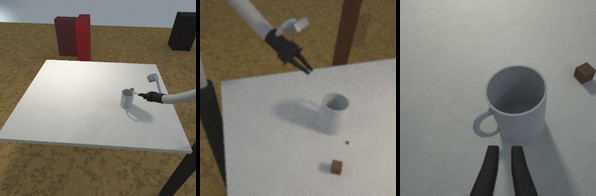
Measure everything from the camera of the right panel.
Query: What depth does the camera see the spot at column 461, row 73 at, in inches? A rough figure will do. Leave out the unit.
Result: 17
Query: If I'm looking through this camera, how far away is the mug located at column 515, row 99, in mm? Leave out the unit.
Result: 329
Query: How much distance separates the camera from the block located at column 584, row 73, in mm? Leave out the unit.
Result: 325
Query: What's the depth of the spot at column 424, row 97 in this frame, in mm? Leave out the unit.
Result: 405
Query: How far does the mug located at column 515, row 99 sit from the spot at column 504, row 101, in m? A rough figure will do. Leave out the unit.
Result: 0.03
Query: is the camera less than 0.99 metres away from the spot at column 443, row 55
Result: Yes.
